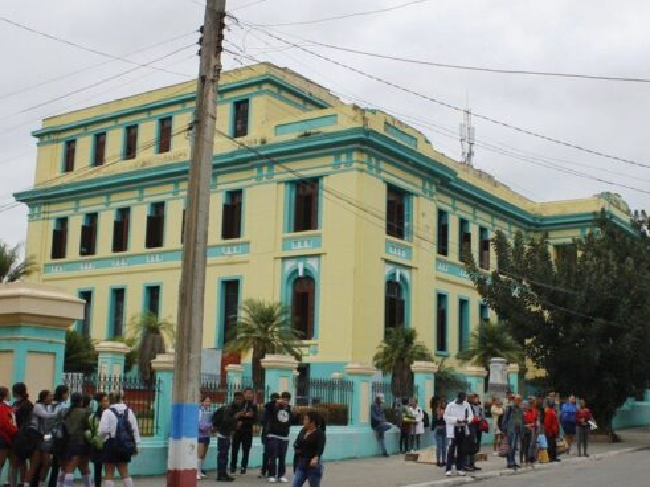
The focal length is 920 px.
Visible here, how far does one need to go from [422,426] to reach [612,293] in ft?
32.9

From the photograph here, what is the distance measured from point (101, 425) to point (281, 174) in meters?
22.4

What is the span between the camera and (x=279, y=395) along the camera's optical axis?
1799 cm

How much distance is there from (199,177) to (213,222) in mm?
22567

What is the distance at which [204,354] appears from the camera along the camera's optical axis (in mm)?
27560

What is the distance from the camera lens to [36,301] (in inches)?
586

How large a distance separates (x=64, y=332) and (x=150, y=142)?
85.8 feet

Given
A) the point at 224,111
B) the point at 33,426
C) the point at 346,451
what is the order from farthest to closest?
the point at 224,111
the point at 346,451
the point at 33,426

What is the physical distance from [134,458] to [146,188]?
23997mm

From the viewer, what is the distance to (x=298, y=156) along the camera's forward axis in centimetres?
3455

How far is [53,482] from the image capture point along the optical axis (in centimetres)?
1454

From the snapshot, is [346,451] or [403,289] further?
[403,289]

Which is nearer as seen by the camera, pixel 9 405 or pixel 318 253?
pixel 9 405

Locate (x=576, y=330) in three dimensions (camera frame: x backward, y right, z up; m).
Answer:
(-31.16, 8.48, -2.92)

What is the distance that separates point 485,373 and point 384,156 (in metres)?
9.41

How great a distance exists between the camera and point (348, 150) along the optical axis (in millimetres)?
33202

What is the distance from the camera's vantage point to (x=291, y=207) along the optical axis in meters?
34.8

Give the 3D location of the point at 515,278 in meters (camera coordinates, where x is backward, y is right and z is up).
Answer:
(-33.15, 6.86, -1.26)

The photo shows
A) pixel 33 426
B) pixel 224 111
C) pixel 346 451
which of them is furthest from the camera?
pixel 224 111

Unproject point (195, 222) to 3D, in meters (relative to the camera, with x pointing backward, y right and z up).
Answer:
(-14.53, -2.06, 0.33)

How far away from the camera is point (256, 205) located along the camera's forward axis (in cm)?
3556

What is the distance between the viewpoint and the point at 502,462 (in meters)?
23.3

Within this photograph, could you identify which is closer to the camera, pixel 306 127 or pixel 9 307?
pixel 9 307
